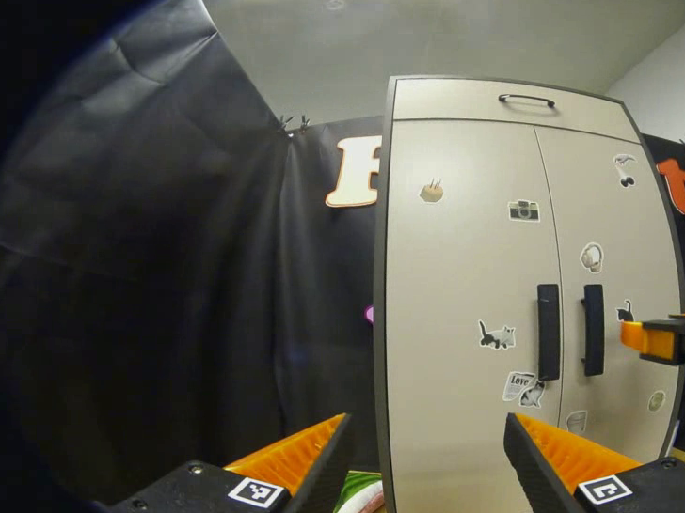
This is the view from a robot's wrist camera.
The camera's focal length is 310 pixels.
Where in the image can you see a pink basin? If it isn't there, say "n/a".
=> n/a
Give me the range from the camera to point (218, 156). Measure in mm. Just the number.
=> 672
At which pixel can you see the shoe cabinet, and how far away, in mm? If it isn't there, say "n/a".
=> (527, 319), 334mm
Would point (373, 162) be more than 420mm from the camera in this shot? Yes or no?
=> Yes
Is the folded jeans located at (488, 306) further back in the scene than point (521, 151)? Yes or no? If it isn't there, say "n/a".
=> n/a
